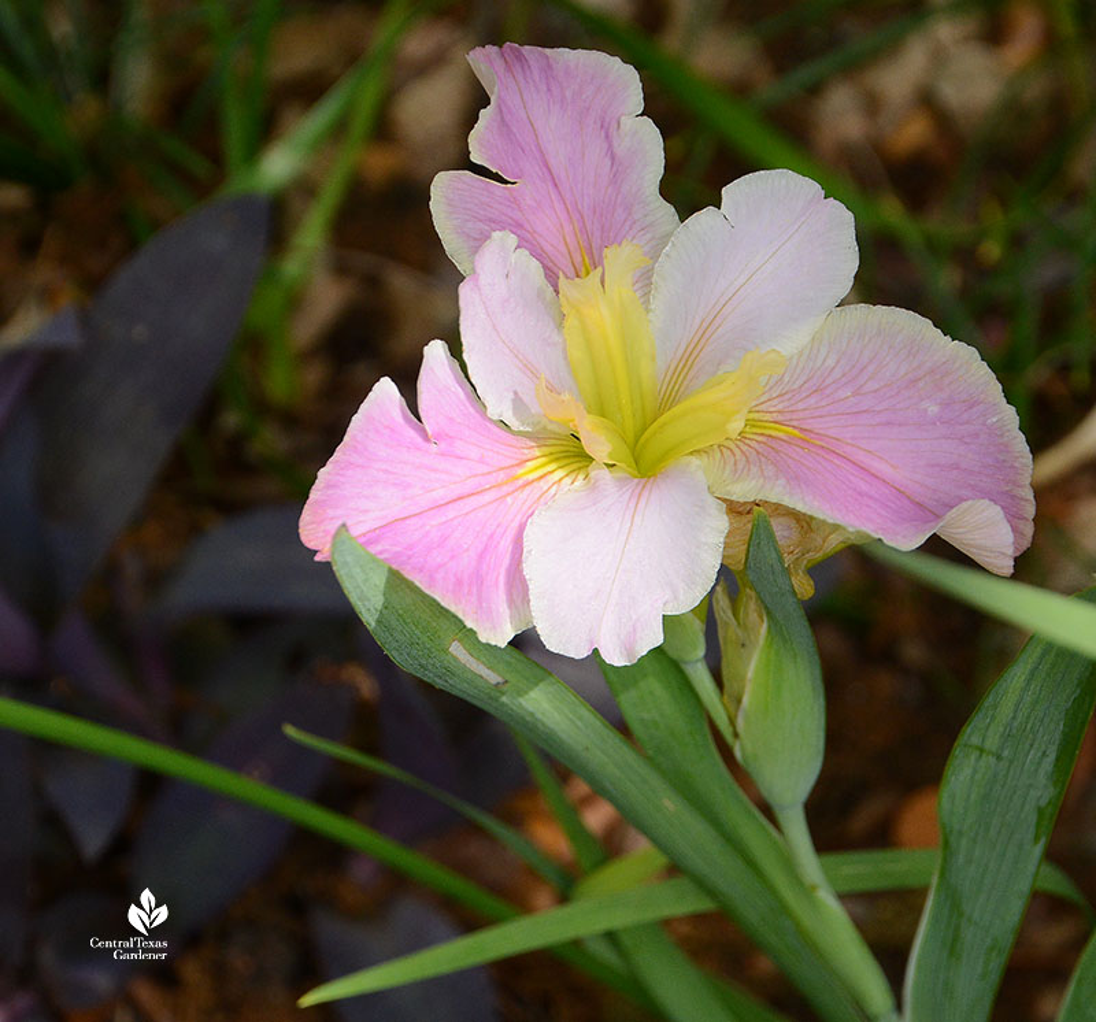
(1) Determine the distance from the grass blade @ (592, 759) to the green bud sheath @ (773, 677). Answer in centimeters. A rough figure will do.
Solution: 3
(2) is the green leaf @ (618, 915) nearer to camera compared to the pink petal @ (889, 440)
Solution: no
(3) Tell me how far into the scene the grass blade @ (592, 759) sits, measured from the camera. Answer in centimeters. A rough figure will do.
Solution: 28
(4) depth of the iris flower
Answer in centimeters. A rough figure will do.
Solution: 29
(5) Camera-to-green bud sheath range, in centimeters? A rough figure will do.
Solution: 29
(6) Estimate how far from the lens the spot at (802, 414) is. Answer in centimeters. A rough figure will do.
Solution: 27
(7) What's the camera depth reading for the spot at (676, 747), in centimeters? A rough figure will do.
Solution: 29
